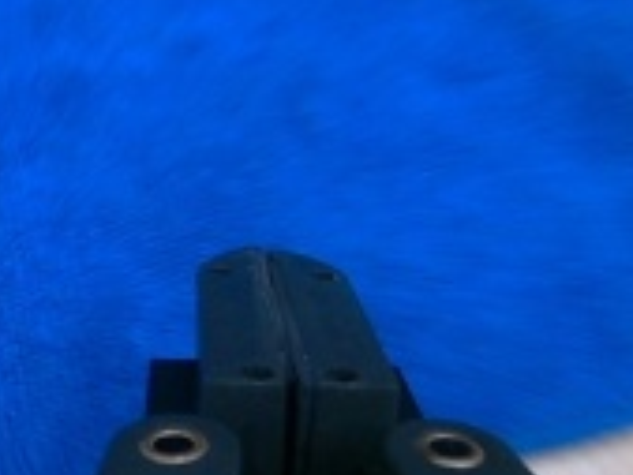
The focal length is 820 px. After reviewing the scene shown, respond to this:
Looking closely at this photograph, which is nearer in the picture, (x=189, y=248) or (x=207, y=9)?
(x=189, y=248)

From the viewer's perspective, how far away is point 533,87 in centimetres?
18.4

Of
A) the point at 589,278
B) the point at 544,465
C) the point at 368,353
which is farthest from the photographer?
the point at 589,278

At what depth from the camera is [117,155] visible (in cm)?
16.2

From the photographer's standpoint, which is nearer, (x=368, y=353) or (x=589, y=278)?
(x=368, y=353)

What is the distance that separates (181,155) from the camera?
0.16 meters

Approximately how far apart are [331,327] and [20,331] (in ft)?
0.24

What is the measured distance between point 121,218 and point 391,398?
0.09 m

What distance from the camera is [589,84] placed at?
187 mm

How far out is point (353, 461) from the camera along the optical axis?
7.6 cm

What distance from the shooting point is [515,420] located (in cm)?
13.7

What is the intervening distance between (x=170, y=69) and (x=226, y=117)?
19 millimetres

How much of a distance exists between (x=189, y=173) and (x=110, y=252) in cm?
2.4

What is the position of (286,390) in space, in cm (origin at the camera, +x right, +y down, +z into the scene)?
(-0.3, 1.5, 7.7)

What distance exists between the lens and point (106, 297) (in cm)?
14.1

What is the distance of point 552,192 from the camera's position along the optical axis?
167 millimetres

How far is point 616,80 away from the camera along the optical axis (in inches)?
7.41

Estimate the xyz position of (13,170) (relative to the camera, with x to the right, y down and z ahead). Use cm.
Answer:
(-6.0, -1.4, 15.7)

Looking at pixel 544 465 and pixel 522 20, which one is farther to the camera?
pixel 522 20

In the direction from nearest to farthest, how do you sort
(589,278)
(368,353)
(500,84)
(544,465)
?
(368,353) → (544,465) → (589,278) → (500,84)

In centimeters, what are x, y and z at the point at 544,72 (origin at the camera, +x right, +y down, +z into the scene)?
(4.8, -3.5, 18.7)

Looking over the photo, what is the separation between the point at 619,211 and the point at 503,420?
2.10 inches

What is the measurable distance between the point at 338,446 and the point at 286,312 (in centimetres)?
2.0
